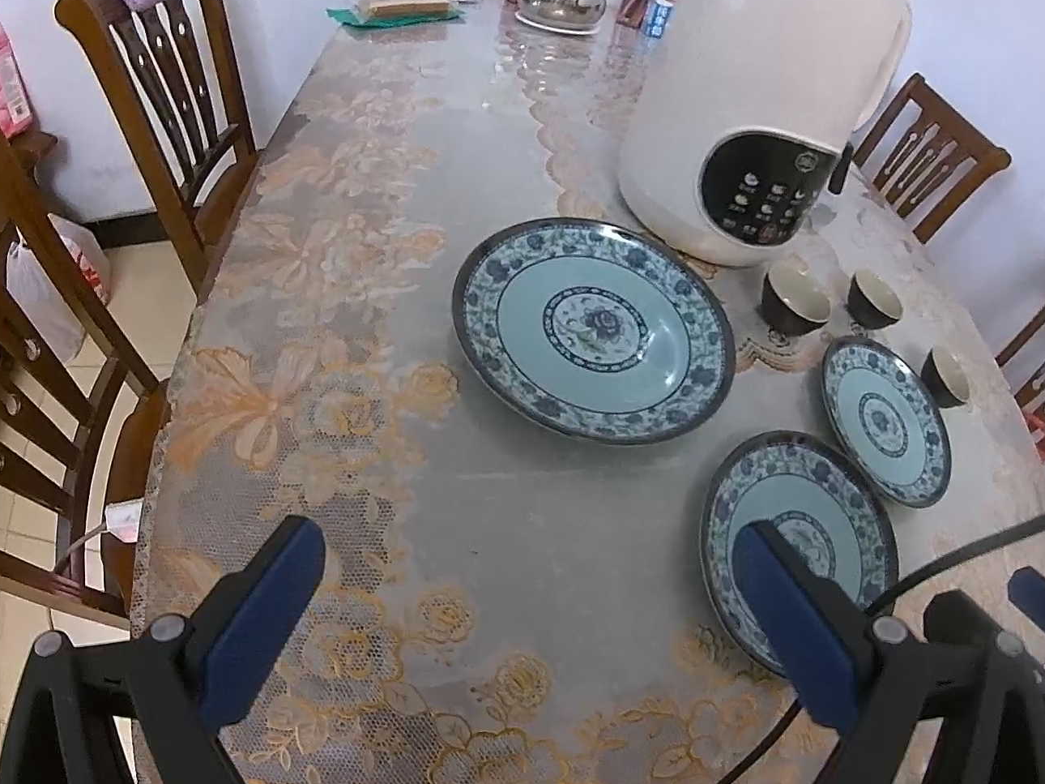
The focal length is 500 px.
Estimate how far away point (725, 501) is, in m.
0.244
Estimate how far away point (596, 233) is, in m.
0.337
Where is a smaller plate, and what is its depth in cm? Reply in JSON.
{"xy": [886, 420], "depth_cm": 30.5}
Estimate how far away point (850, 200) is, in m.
0.523
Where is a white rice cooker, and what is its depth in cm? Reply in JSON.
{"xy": [782, 47], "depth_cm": 21.8}
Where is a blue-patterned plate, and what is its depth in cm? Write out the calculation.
Position in the image: (585, 325)
Opposite edges: (457, 280), (730, 382)
Apparent size = √((730 - 457)² + (382 - 280)²) = 291 px
Physical size ≈ 17.4 cm
Depth = focal length × physical size / apparent size = 500 × 17.4 / 291 = 29.9 cm
